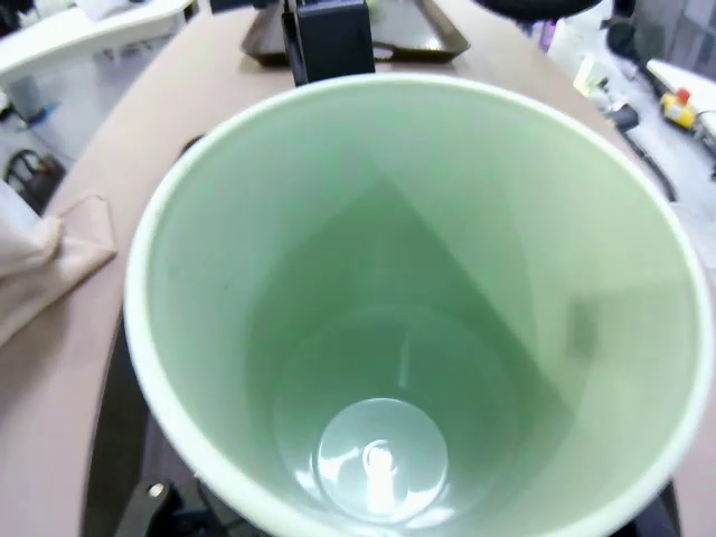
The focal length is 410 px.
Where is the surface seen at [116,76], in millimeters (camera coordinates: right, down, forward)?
(-1875, -1540, 2513)

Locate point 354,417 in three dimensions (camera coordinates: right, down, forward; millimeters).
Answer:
(-1, 58, 157)

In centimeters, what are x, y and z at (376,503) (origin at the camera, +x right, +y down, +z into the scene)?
(0.7, 8.6, 13.7)

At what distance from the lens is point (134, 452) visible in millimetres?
170

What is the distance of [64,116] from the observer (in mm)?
2212

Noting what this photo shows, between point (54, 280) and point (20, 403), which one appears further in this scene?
point (54, 280)

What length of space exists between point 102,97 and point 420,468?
3157 millimetres

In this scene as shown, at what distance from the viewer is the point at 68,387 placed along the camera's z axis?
198 mm

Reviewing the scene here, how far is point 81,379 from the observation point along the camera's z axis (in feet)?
0.663

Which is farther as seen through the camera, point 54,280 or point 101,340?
point 54,280

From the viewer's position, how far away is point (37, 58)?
0.749m

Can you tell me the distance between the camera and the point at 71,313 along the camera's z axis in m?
0.231

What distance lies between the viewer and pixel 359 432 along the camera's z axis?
15.4 cm

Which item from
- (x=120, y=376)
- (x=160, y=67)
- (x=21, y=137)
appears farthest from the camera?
(x=21, y=137)

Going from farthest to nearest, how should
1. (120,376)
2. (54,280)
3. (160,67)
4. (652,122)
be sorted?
(652,122) → (160,67) → (54,280) → (120,376)

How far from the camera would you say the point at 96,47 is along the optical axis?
78.5 centimetres

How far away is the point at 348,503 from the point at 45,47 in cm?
126.8

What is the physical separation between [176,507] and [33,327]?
0.787 ft

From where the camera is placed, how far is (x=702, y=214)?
20.75 inches

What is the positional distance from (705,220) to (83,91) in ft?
11.905

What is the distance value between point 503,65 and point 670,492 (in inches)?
20.45

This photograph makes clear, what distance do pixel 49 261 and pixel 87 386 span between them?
12.8cm

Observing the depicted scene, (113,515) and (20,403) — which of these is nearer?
(113,515)
